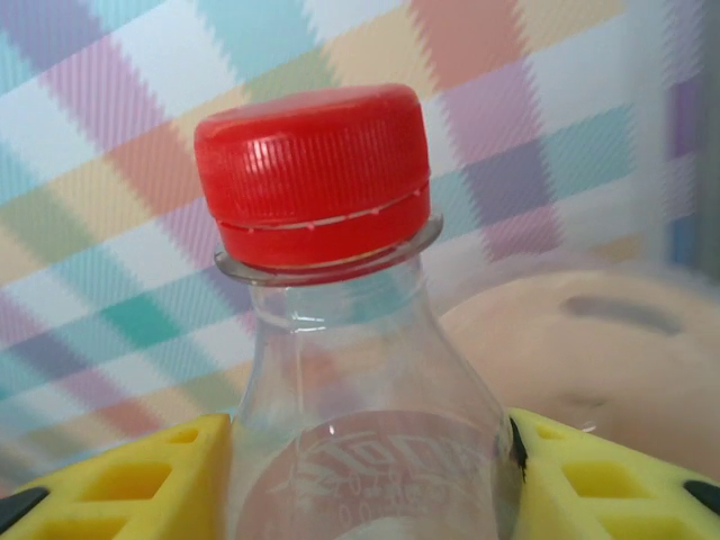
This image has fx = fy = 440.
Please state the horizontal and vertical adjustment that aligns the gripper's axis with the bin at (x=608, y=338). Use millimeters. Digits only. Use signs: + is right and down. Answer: [221, 151]
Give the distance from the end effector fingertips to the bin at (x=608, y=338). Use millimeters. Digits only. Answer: 370
